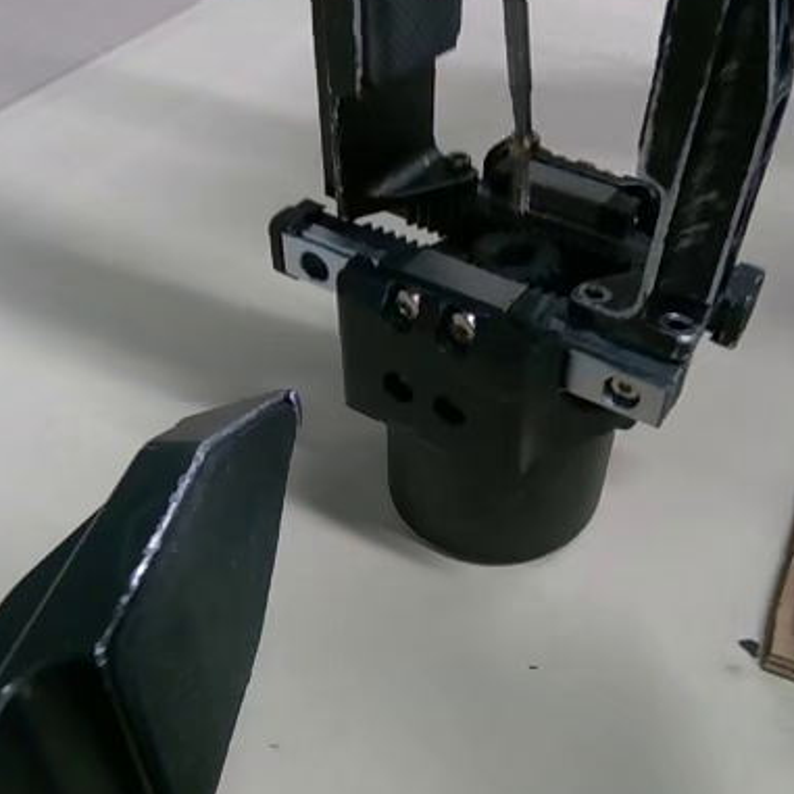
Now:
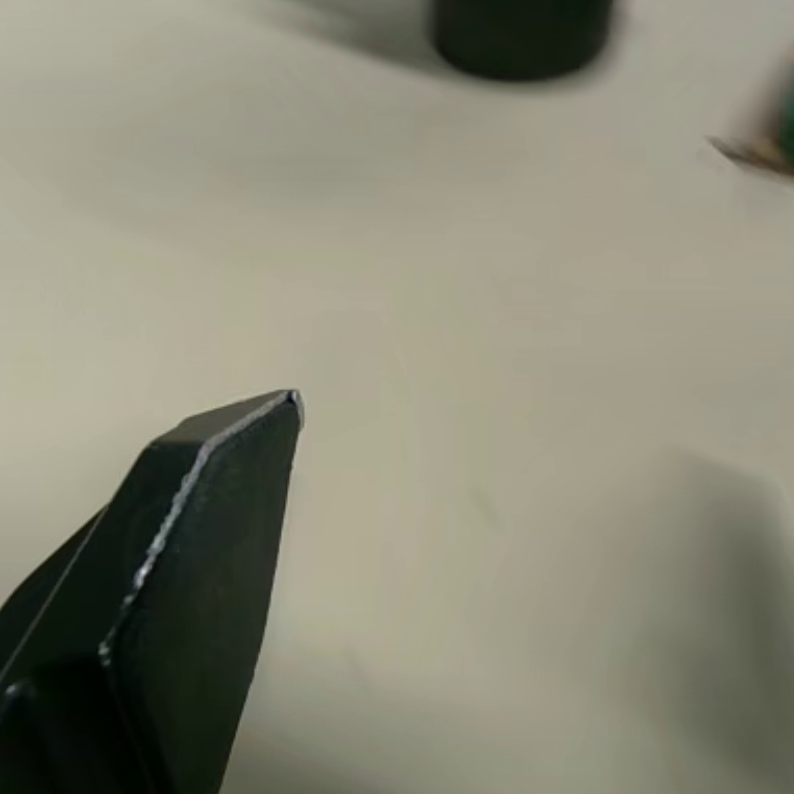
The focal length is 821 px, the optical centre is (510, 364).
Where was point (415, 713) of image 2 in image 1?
out of view
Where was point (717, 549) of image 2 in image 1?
out of view
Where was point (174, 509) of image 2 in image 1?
on the gripper
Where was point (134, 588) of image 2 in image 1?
on the gripper
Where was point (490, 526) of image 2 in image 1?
out of view
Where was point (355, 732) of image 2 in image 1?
out of view
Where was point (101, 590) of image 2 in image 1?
on the gripper
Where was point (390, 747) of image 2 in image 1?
out of view
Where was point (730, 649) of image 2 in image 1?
out of view
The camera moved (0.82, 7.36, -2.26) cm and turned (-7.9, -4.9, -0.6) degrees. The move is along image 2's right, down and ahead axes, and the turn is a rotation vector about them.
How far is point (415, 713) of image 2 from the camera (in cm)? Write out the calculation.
In image 1: out of view, so can't triangulate
Estimated depth: about 9.6 cm
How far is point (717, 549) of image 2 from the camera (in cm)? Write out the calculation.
In image 1: out of view, so can't triangulate
Estimated depth: about 11.4 cm
